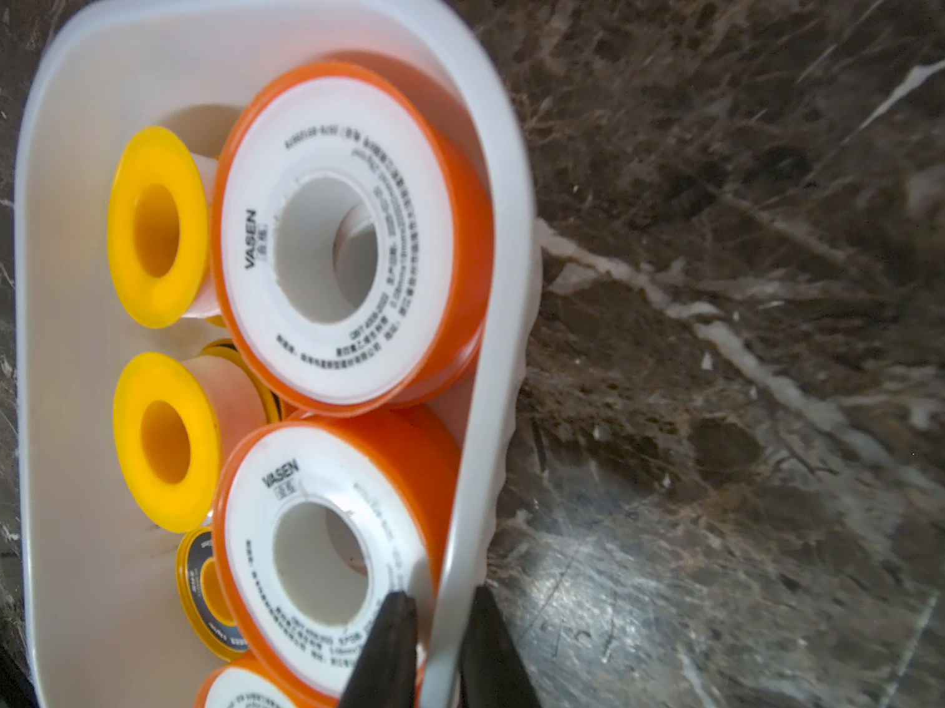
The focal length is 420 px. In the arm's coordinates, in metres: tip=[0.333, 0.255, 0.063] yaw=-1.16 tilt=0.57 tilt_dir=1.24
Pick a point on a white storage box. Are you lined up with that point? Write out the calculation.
White storage box: pixel (171, 63)
Spot straight below the gripper: (439, 610)
Gap right in the picture: about -0.093 m
Gap up in the picture: about 0.133 m
Picture right, in the arm's axes = (cos(yaw), sin(yaw)) = (cos(-1.16), sin(-1.16)) = (0.399, -0.917)
Picture up, in the arm's axes = (-sin(yaw), cos(yaw)) = (0.917, 0.399)
Move = gap right * picture right + gap up * picture up = -0.093 * (0.399, -0.917) + 0.133 * (0.917, 0.399) = (0.085, 0.138) m
Target = tip + move = (0.333, 0.255) + (0.085, 0.138) = (0.418, 0.393) m
Length of the move = sqrt(0.085^2 + 0.138^2) = 0.162 m
Lined up (within 0.02 m)? 0.162 >= 0.02, so no
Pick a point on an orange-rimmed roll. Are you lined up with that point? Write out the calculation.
Orange-rimmed roll: pixel (399, 211)
Spot straight below the gripper: (439, 610)
Gap right in the picture: about -0.009 m
Gap up in the picture: about 0.082 m
Picture right, in the arm's axes = (cos(yaw), sin(yaw)) = (cos(-1.16), sin(-1.16)) = (0.399, -0.917)
Picture up, in the arm's axes = (-sin(yaw), cos(yaw)) = (0.917, 0.399)
Move = gap right * picture right + gap up * picture up = -0.009 * (0.399, -0.917) + 0.082 * (0.917, 0.399) = (0.072, 0.041) m
Target = tip + move = (0.333, 0.255) + (0.072, 0.041) = (0.405, 0.296) m
Length of the move = sqrt(0.072^2 + 0.041^2) = 0.083 m
Lined up (within 0.02 m)? 0.083 >= 0.02, so no
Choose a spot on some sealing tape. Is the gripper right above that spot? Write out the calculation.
Sealing tape: pixel (158, 219)
Spot straight below the gripper: (439, 610)
Gap right in the picture: about -0.108 m
Gap up in the picture: about 0.093 m
Picture right, in the arm's axes = (cos(yaw), sin(yaw)) = (cos(-1.16), sin(-1.16)) = (0.399, -0.917)
Picture up, in the arm's axes = (-sin(yaw), cos(yaw)) = (0.917, 0.399)
Move = gap right * picture right + gap up * picture up = -0.108 * (0.399, -0.917) + 0.093 * (0.917, 0.399) = (0.042, 0.136) m
Target = tip + move = (0.333, 0.255) + (0.042, 0.136) = (0.375, 0.391) m
Length of the move = sqrt(0.042^2 + 0.136^2) = 0.142 m
Lined up (within 0.02 m)? 0.142 >= 0.02, so no
